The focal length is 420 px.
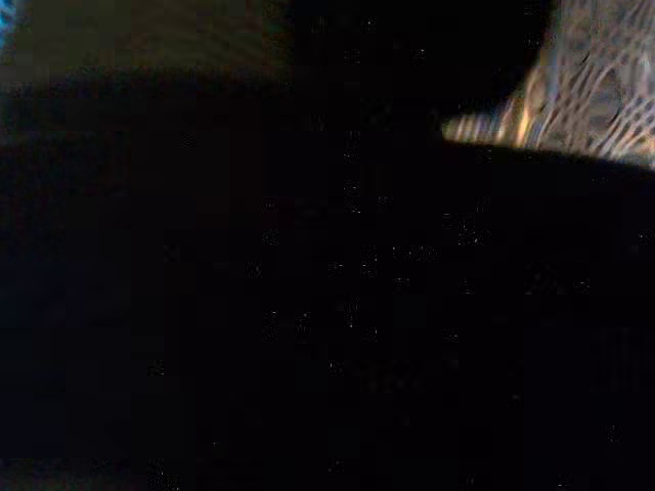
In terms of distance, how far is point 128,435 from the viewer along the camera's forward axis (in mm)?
64

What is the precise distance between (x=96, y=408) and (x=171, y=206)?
35mm

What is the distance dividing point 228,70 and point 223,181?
0.031m

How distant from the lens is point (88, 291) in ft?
0.241

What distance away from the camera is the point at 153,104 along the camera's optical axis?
80 mm

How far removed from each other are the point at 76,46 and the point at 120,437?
0.254 feet

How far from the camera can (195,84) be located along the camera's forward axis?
0.275 ft

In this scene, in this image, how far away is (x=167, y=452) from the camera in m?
0.064

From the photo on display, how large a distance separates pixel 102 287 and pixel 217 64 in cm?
5.2

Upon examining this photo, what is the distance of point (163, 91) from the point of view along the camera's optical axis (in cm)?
8.1

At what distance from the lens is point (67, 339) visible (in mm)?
69

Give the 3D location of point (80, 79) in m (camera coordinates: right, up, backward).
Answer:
(-0.053, 0.034, -0.087)

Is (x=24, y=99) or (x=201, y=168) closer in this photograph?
(x=201, y=168)

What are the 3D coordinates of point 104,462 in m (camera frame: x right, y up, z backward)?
(-0.033, -0.033, -0.062)

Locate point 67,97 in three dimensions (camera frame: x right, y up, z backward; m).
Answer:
(-0.065, 0.035, -0.102)

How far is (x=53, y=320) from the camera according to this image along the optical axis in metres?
0.071

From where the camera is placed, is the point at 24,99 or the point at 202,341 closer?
the point at 202,341

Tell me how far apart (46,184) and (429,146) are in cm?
7.8

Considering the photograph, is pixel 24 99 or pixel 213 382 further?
pixel 24 99

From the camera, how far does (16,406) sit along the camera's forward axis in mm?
63
